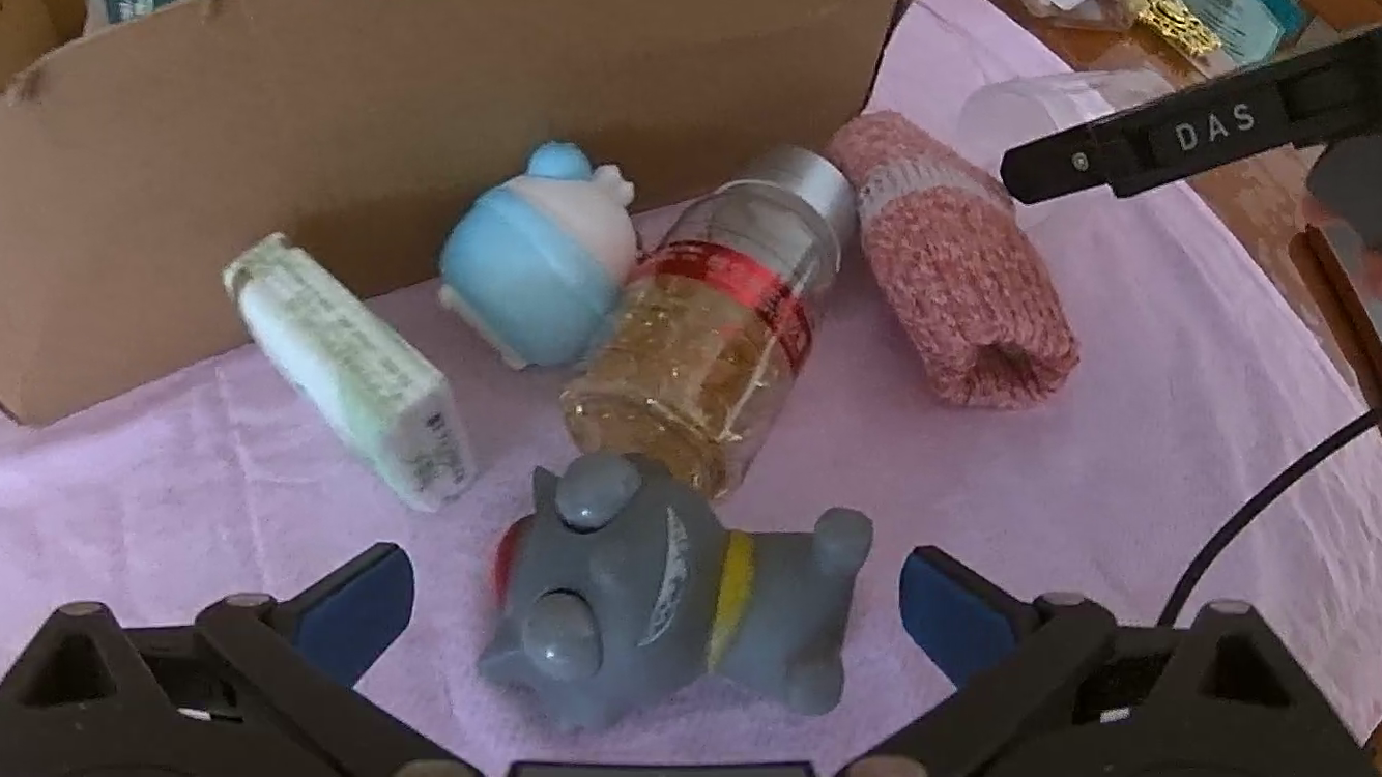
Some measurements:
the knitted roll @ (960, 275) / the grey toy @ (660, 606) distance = 10.7cm.
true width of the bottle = 4.3cm.
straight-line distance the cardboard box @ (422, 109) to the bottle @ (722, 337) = 8.2cm.
